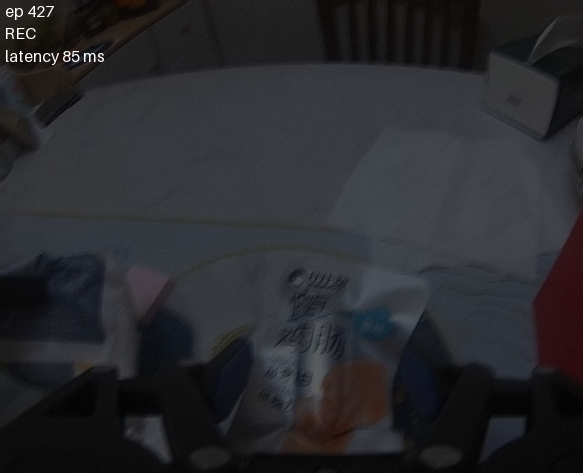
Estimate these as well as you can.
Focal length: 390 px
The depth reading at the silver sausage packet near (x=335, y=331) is 14 centimeters.
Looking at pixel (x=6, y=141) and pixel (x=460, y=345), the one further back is pixel (x=6, y=141).
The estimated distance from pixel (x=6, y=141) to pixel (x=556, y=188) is 75 centimeters.
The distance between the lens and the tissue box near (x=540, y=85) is 30 centimeters.
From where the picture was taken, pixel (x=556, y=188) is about 29 centimeters away.
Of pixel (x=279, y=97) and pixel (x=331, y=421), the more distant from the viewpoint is pixel (x=279, y=97).
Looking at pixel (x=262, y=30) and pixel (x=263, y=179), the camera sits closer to pixel (x=263, y=179).
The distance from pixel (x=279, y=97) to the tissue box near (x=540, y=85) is 30 centimeters.
